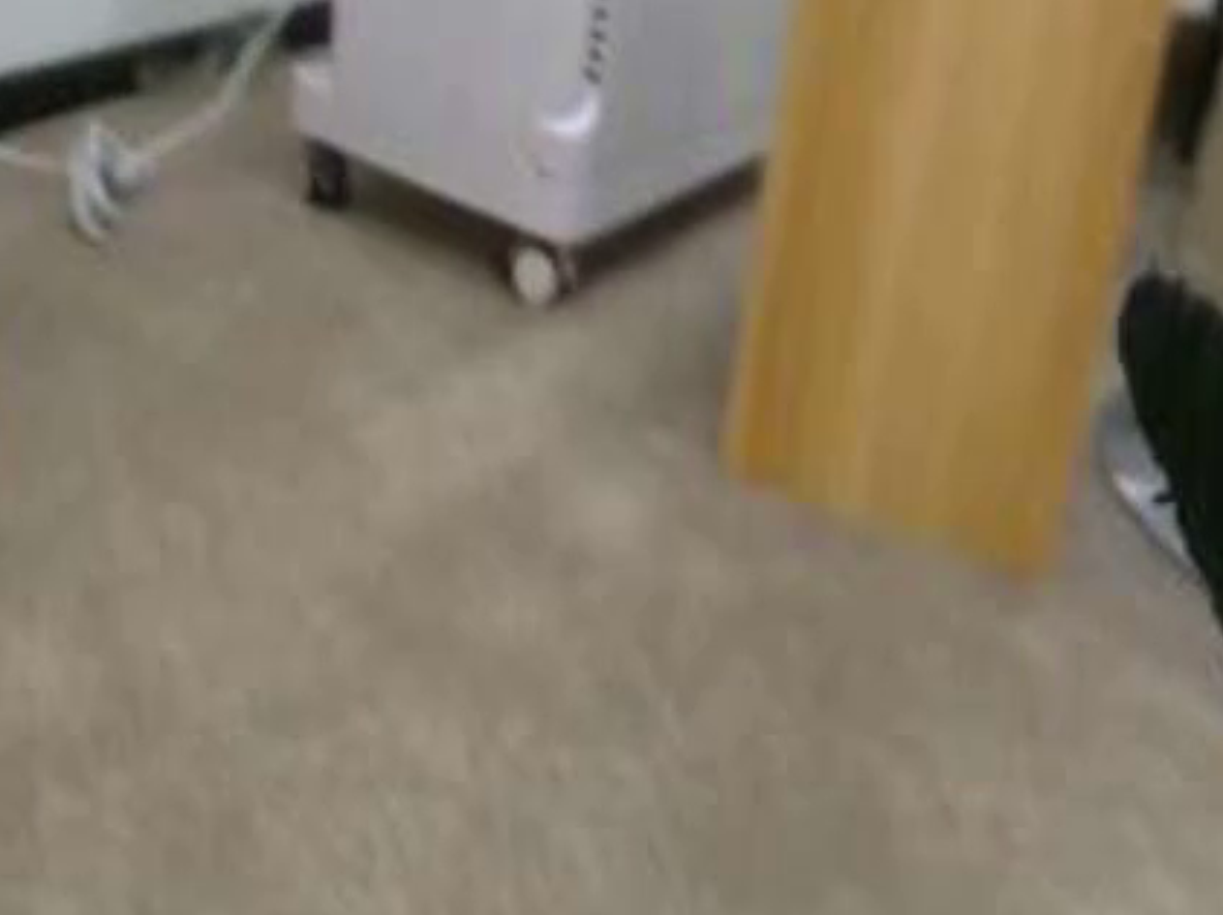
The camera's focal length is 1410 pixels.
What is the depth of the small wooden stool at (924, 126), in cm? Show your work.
Real size ≈ 23.0 cm
Opposite edges: (783, 98), (1136, 168)
Size in the image = √((1136 - 783)² + (168 - 98)²) = 360 px
Depth = focal length · real size / size in the image = 1410 · 23.0 / 360 = 90.1 cm
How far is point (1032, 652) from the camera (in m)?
0.92
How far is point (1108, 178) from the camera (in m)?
0.92
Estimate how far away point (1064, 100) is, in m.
0.92
